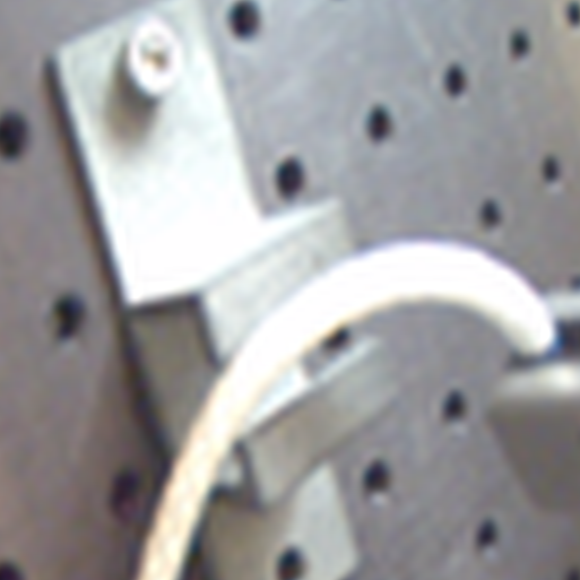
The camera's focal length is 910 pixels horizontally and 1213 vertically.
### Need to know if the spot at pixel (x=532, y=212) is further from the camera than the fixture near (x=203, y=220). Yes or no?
Yes

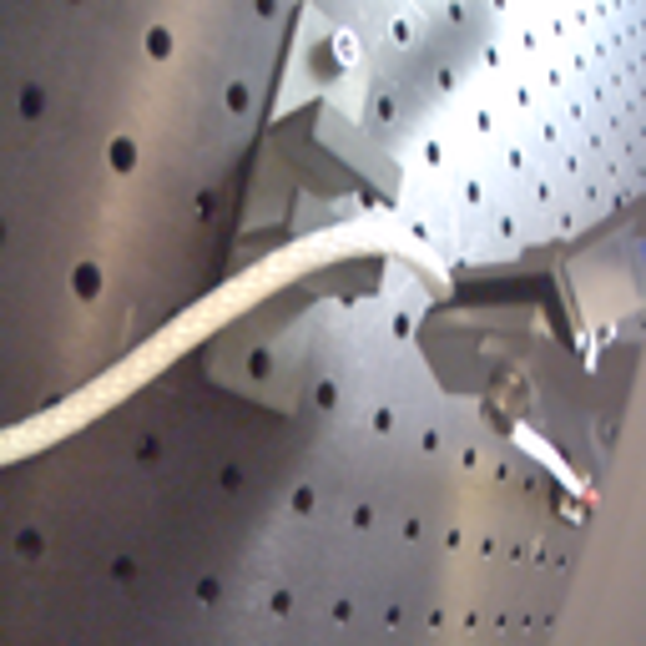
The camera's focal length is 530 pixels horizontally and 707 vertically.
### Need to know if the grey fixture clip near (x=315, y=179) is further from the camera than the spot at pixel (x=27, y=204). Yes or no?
Yes

